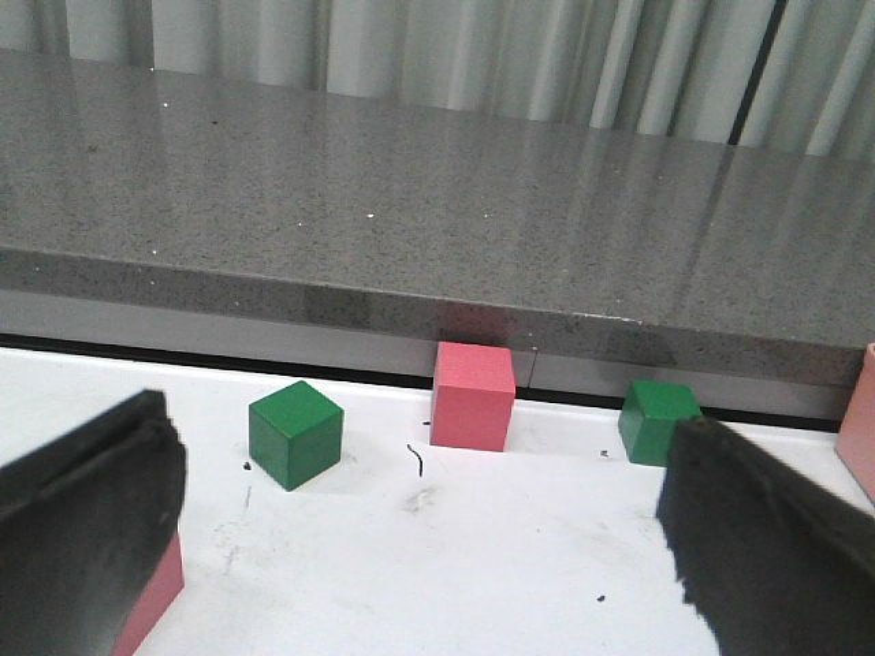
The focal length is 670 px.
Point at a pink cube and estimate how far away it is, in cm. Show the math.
Pixel: (475, 386)
Opposite edges: (468, 447), (478, 346)
Size in the image = √((478 − 468)² + (447 − 346)²) = 101 px
Real size ≈ 8.0 cm
Distance from the camera = focal length × real size / size in the image = 670 × 8.0 / 101 = 53.1 cm
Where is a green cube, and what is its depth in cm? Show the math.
Pixel: (295, 424)
Opposite edges: (252, 458), (339, 407)
Size in the image = √((339 − 252)² + (458 − 407)²) = 101 px
Real size ≈ 7.4 cm
Distance from the camera = focal length × real size / size in the image = 670 × 7.4 / 101 = 49.1 cm
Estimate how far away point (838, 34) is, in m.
1.07
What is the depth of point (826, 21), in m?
1.06
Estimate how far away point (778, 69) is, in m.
1.09
